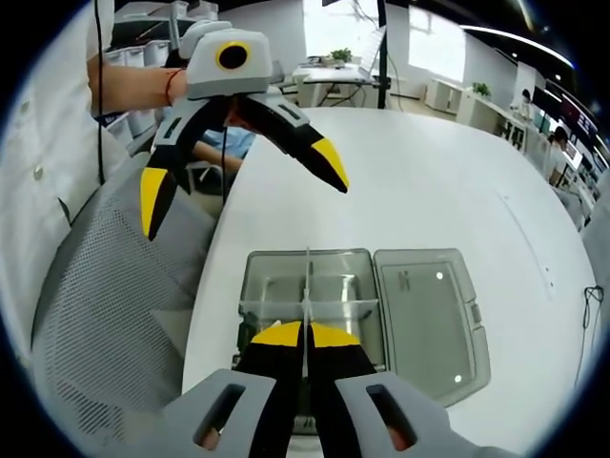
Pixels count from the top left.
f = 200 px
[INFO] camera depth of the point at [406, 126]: 493 mm
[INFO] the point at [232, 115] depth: 186 mm
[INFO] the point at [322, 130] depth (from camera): 471 mm
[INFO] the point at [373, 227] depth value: 258 mm
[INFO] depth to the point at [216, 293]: 212 mm
